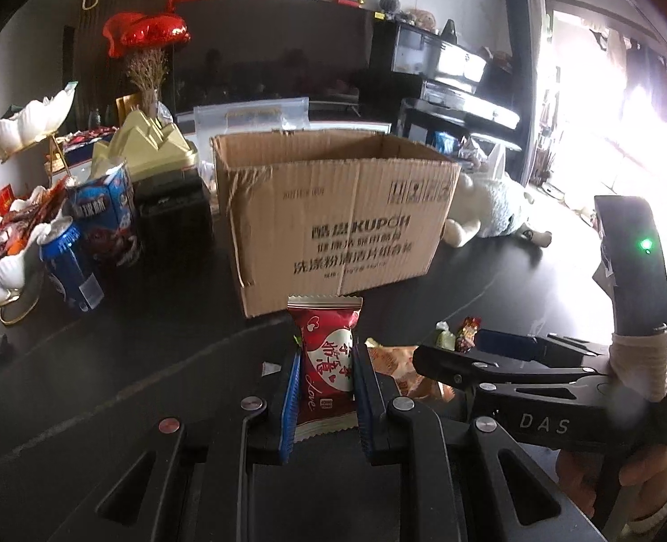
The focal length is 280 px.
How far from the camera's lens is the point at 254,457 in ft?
0.196

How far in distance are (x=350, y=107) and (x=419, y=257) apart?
1.615 m

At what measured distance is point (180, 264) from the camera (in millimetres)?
315

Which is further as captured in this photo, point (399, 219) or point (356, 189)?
point (399, 219)

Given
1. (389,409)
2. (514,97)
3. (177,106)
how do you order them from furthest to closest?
(514,97)
(177,106)
(389,409)

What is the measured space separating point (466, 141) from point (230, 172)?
0.643 m

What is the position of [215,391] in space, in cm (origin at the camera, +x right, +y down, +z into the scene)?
(-10.0, 10.1, 20.1)

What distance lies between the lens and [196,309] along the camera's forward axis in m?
0.265

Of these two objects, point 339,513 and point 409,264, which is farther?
point 409,264

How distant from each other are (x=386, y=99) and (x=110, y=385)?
181.9cm

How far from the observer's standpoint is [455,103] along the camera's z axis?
1.340 metres

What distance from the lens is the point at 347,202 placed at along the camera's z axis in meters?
0.220

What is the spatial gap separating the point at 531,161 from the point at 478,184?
2020 mm

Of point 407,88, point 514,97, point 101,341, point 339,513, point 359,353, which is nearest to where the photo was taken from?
point 359,353

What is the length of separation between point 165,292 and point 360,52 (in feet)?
5.865

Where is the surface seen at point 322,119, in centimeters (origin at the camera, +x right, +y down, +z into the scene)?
(-5.5, -82.1, 132.1)

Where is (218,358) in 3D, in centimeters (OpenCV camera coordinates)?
(-10.5, 7.9, 22.6)

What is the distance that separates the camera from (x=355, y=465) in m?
0.168

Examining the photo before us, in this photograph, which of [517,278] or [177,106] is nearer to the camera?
[517,278]

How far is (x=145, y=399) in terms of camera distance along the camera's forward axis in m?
0.179

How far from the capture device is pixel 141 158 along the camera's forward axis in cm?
32.2

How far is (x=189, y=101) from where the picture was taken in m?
1.141

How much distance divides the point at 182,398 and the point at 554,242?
30.47 inches
